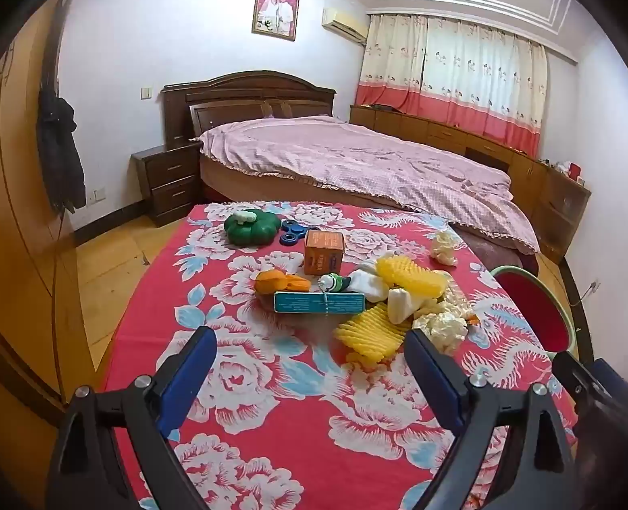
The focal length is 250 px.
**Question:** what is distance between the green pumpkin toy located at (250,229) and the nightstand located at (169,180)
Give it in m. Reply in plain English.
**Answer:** The actual distance between the green pumpkin toy located at (250,229) and the nightstand located at (169,180) is close to 1.411 metres.

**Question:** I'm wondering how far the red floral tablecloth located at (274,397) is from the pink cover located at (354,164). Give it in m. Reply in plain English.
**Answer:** The red floral tablecloth located at (274,397) lies at a distance from the pink cover located at (354,164) of about 1.015 metres.

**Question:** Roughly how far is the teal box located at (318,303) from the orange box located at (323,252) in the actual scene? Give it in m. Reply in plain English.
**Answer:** distance from the teal box located at (318,303) to the orange box located at (323,252) is roughly 0.090 metres

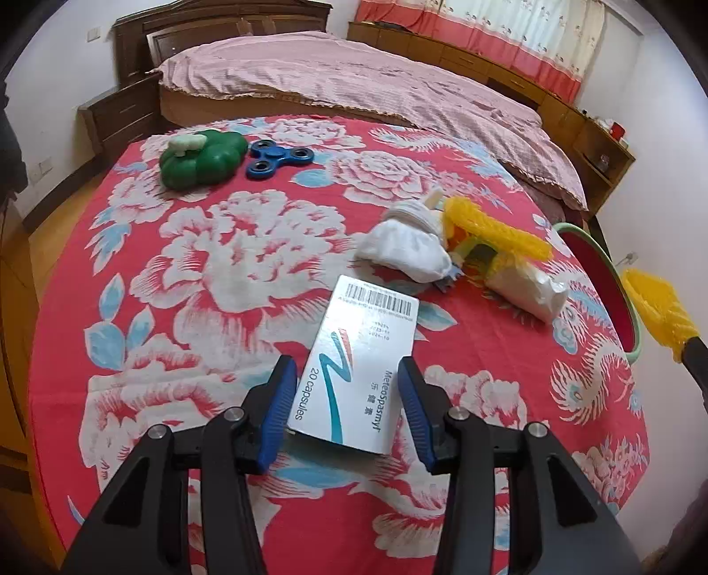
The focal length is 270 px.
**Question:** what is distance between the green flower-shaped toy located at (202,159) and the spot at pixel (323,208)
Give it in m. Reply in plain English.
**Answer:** The actual distance between the green flower-shaped toy located at (202,159) and the spot at pixel (323,208) is close to 0.122 metres.

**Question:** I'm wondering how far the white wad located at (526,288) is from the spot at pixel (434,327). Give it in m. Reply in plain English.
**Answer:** The white wad located at (526,288) lies at a distance from the spot at pixel (434,327) of about 0.081 metres.

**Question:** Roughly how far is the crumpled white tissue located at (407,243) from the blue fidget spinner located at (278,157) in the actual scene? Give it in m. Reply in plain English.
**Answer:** distance from the crumpled white tissue located at (407,243) to the blue fidget spinner located at (278,157) is roughly 0.164 metres

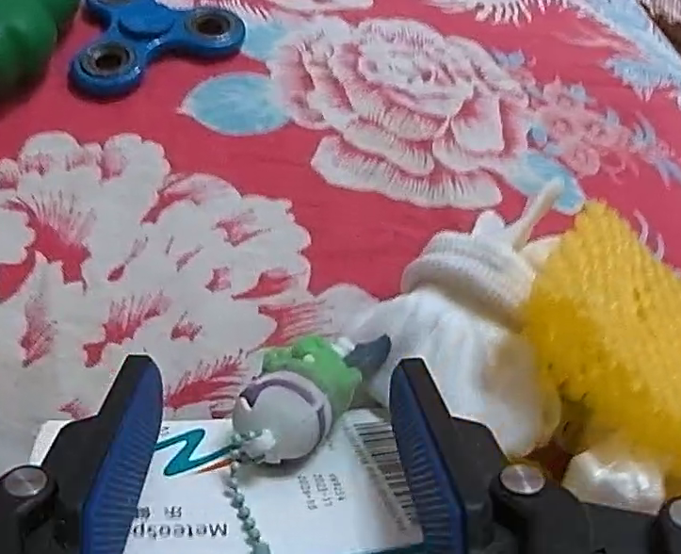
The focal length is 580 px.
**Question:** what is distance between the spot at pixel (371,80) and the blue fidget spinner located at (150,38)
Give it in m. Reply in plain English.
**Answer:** The actual distance between the spot at pixel (371,80) and the blue fidget spinner located at (150,38) is close to 0.090 metres.

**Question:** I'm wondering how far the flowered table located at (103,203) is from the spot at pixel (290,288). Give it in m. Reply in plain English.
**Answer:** The flowered table located at (103,203) lies at a distance from the spot at pixel (290,288) of about 0.064 metres.

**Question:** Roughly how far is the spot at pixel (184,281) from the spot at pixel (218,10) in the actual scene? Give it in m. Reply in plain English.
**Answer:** distance from the spot at pixel (184,281) to the spot at pixel (218,10) is roughly 0.122 metres

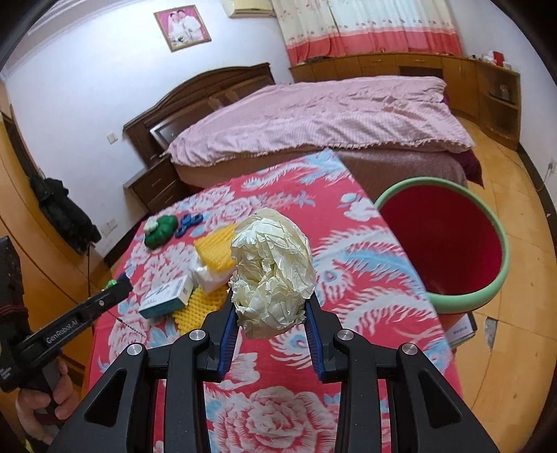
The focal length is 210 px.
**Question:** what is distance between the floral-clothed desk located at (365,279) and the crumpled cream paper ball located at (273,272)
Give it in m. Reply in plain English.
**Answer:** The actual distance between the floral-clothed desk located at (365,279) and the crumpled cream paper ball located at (273,272) is close to 0.152 metres.

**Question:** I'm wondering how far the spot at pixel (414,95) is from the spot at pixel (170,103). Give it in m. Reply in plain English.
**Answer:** The spot at pixel (414,95) lies at a distance from the spot at pixel (170,103) of about 2.061 metres.

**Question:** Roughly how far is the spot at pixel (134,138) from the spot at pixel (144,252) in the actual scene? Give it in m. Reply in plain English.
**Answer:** distance from the spot at pixel (134,138) to the spot at pixel (144,252) is roughly 1.754 metres

